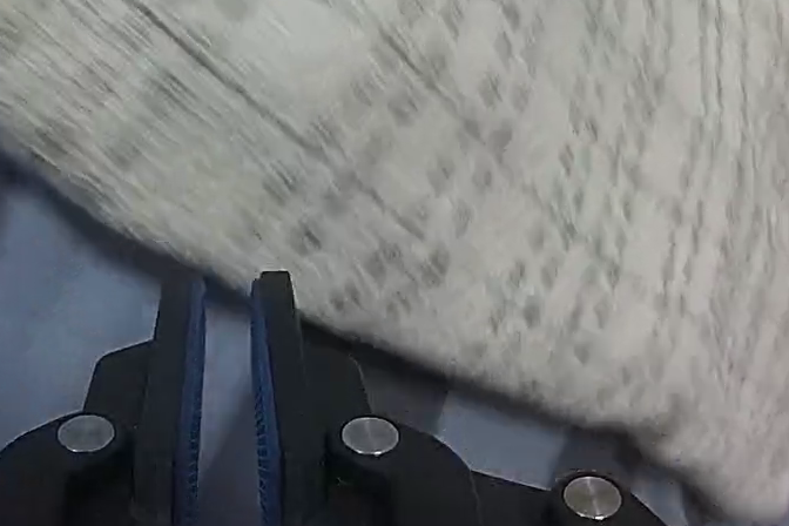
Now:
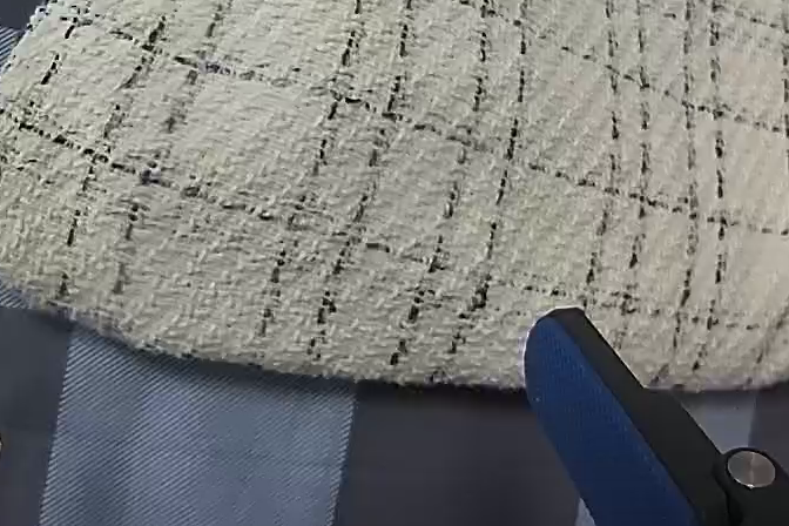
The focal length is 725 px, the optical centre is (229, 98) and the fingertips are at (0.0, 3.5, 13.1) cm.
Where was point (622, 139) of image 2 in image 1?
[570, 174]
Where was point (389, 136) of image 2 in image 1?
[418, 98]
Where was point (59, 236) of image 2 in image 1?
[83, 89]
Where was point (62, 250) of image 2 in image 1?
[80, 104]
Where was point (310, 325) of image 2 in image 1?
[286, 251]
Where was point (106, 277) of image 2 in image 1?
[113, 145]
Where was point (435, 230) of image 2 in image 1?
[423, 198]
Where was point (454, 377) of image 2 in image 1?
[378, 338]
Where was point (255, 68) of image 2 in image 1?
out of view
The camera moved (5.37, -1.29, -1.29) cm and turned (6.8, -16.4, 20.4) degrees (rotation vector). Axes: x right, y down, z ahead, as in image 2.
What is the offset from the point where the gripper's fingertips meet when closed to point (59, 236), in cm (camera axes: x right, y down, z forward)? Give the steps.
Match in image 1: (83, 89)
Lens distortion: small
Corrected for the turn = (83, 89) rotated by (-6.8, 16.4, -20.4) degrees = (309, 188)
Shift in x = 309 - 59 = 250 px
Pixels from centre = 309 - 229 = 80 px
Depth = (focal length · move right - pixels from centre · move ahead) / shift = (725 · 5.37 - 80 · (-1.29)) / 250 = (3893.25 - (-103.2)) / 250 = 3996.45 / 250 = 16.0 cm
Right of the camera ≈ -3.9 cm
Down from the camera ≈ 3.2 cm
From the fingertips = (right, down, depth) - fingertips = (-3.9, 3.2, 16.0) - (0.0, 3.5, 13.1) = (-3.9, -0.3, 2.9) cm
Would closing now pinch that exact spot? no
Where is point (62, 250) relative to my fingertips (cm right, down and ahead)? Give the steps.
Match in image 1: (80, 104)
Lens distortion: small
Corrected for the turn = (80, 104) rotated by (-6.8, 16.4, -20.4) degrees = (312, 203)
Shift in x = 312 - 62 = 250 px
Pixels from centre = 312 - 229 = 83 px
Depth = (focal length · move right - pixels from centre · move ahead) / shift = (725 · 5.37 - 83 · (-1.29)) / 250 = (3893.25 - (-107.07)) / 250 = 4000.32 / 250 = 16.0 cm
Right of the camera ≈ -3.8 cm
Down from the camera ≈ 3.5 cm
From the fingertips = (right, down, depth) - fingertips = (-3.8, 3.5, 16.0) - (0.0, 3.5, 13.1) = (-3.8, 0.0, 2.9) cm
Would closing now pinch that exact spot? no
